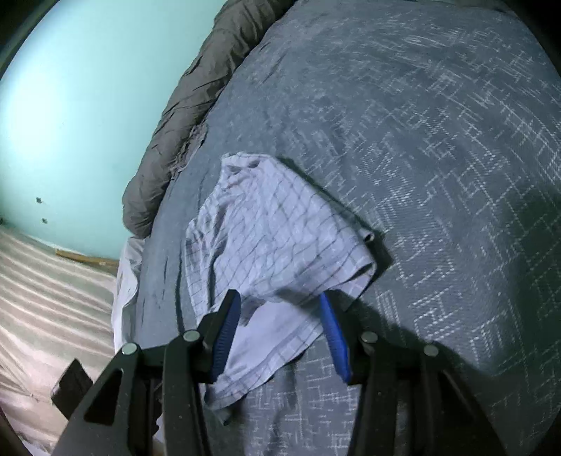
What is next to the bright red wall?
The wall is pale green, not red.

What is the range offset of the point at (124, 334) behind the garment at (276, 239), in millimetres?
779 mm

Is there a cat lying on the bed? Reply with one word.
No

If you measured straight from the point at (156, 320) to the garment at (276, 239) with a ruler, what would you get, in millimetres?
568 mm

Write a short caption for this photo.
A black gripper reaches towards a crumpled piece of fabric on a dark bedspread.

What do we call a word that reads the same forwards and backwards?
It is called a palindrome.

